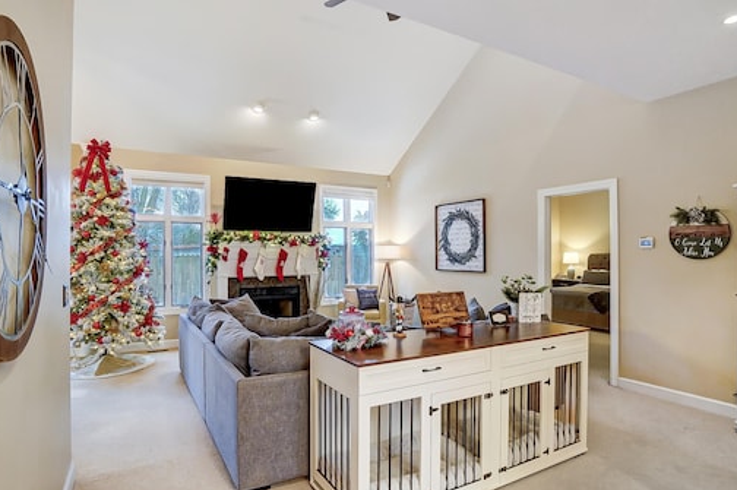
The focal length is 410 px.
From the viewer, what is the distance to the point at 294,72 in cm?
553

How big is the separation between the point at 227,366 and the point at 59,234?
122 cm

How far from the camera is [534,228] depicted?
5.21 meters

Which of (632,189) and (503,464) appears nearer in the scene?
(503,464)

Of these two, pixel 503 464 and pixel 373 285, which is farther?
pixel 373 285

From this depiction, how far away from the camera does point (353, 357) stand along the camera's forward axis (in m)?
2.09

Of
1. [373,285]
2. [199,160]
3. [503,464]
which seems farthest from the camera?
[373,285]

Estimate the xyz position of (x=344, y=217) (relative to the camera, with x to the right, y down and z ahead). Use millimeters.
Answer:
(-456, -516, 7738)

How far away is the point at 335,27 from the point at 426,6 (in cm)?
289

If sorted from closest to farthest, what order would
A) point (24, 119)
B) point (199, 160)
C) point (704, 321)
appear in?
point (24, 119) → point (704, 321) → point (199, 160)

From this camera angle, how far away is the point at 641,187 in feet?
13.8

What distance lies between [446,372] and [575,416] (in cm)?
135

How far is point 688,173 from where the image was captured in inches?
152

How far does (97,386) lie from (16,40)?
4.03 meters

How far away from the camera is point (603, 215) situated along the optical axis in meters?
8.35

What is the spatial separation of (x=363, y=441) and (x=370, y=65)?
5136 mm

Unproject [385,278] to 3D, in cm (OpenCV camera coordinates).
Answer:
(32, 65, 788)

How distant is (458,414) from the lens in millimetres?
2590

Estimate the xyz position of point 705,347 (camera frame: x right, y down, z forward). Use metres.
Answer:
(3.05, 0.93, 3.74)

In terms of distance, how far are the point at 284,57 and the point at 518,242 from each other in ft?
12.7

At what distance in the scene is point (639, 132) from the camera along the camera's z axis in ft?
13.8

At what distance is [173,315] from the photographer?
608 cm
